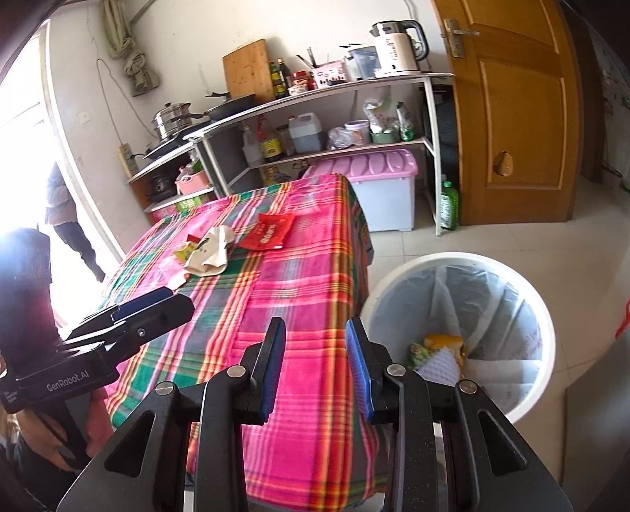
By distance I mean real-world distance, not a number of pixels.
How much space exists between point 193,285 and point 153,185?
1405 millimetres

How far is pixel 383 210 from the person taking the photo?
1.061 m

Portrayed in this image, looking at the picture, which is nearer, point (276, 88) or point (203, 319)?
point (203, 319)

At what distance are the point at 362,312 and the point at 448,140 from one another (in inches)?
40.02

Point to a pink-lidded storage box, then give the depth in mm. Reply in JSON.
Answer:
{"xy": [377, 189], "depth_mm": 985}

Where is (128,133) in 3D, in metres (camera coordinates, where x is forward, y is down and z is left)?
(1.079, -0.872, 1.224)

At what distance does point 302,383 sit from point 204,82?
1.724 meters

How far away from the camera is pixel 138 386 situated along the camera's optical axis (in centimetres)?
20.7

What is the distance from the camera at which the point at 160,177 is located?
1253mm

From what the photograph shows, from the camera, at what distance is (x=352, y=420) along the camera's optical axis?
159 millimetres

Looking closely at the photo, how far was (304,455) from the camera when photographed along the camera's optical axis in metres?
0.134

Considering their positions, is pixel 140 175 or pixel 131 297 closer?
pixel 131 297

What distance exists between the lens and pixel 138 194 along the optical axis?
1.255 meters

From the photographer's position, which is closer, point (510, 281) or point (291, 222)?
point (510, 281)

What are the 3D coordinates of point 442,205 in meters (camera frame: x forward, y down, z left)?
(0.960, -0.269, -0.581)

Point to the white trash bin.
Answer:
(540,315)

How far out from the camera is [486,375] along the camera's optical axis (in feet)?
0.812

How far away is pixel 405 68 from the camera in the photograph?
23.27 inches

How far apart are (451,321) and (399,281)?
0.138 metres
